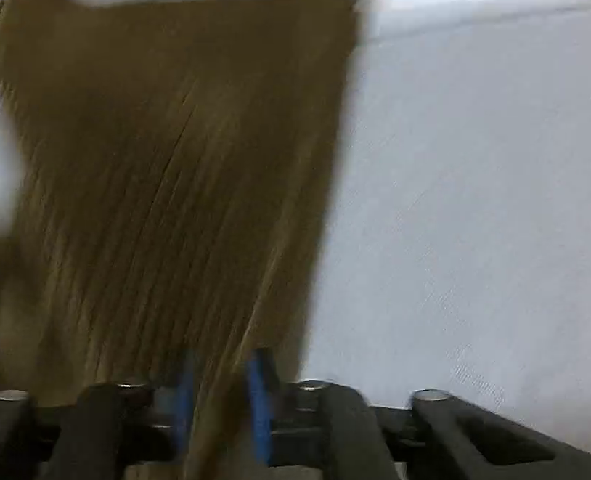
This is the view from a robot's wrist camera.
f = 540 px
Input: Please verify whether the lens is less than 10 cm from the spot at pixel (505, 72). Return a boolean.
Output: False
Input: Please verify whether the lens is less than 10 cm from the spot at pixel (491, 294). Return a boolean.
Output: False
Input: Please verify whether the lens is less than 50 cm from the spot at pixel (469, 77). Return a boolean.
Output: True
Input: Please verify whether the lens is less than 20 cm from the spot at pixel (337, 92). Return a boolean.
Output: False
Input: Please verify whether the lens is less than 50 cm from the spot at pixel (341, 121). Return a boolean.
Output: True
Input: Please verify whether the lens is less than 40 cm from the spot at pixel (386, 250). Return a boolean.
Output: True
